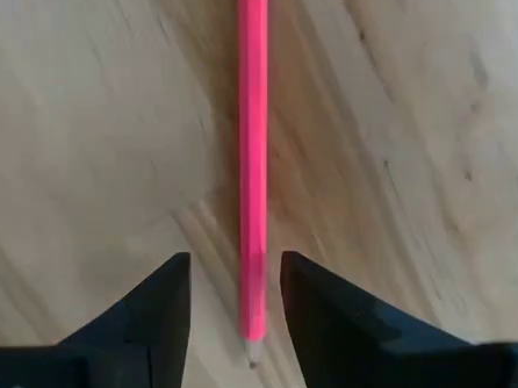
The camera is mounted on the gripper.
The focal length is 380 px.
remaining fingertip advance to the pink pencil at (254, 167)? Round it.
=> 1 cm
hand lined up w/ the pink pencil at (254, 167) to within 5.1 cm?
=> Yes
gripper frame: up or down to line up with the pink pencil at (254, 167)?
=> Up
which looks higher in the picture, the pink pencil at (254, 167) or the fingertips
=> The pink pencil at (254, 167)
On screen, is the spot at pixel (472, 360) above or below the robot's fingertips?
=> Below
